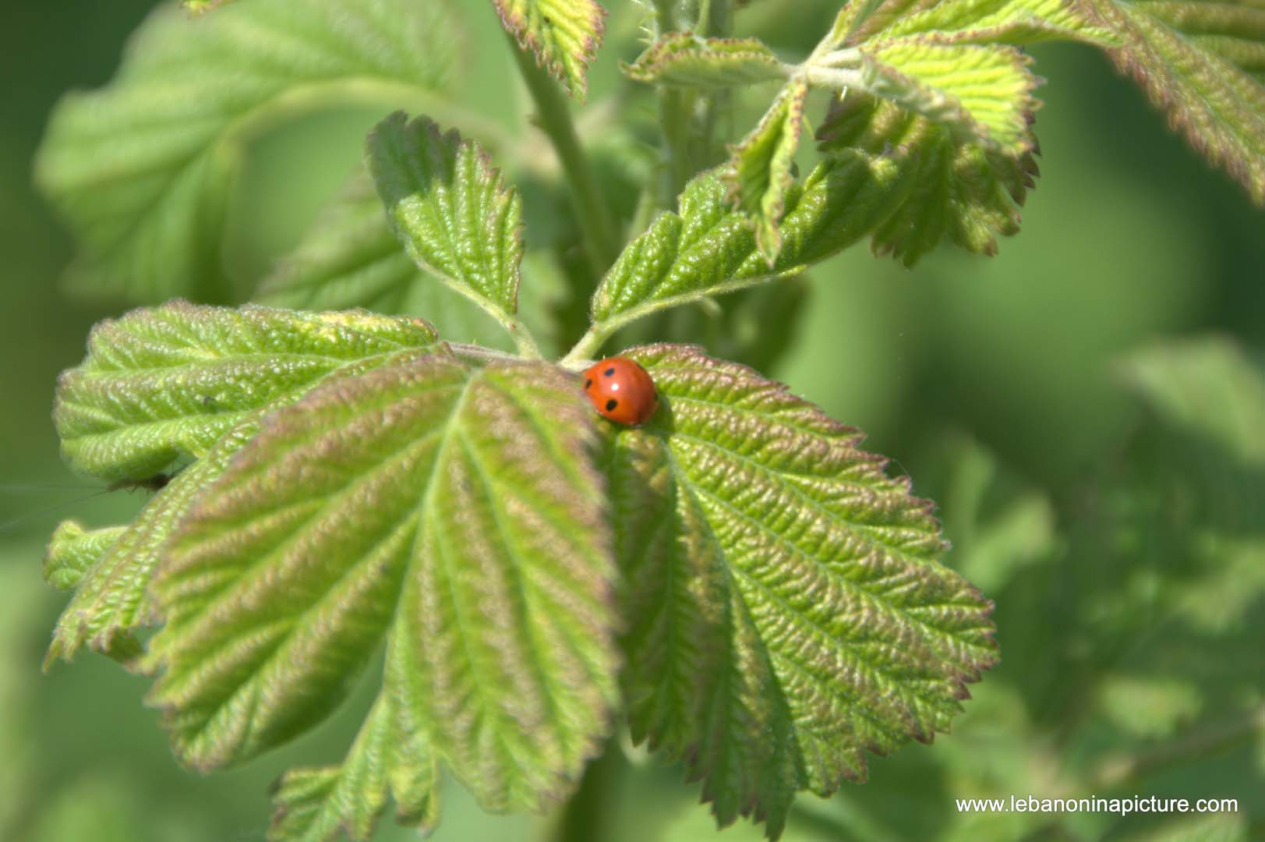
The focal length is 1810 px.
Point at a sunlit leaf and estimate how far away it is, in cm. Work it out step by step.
Pixel: (779, 592)
Edge pixels: (673, 346), (859, 779)
Size in pixels = √((859 − 673)² + (779 − 346)²) = 471 px
Physical size ≈ 3.8 cm
Depth = focal length × physical size ÷ size in pixels = 1810 × 3.8 ÷ 471 = 14.6 cm
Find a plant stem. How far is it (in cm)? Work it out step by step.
Pixel: (570, 162)
Edge pixels: (513, 38), (609, 266)
Size in pixels = √((609 − 513)² + (266 − 38)²) = 247 px
Physical size ≈ 2.5 cm
Depth = focal length × physical size ÷ size in pixels = 1810 × 2.5 ÷ 247 = 18.3 cm
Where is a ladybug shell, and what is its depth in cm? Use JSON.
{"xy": [621, 391], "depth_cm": 14.3}
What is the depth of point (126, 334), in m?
0.15
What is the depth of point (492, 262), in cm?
15.5
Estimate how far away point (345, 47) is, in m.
0.21
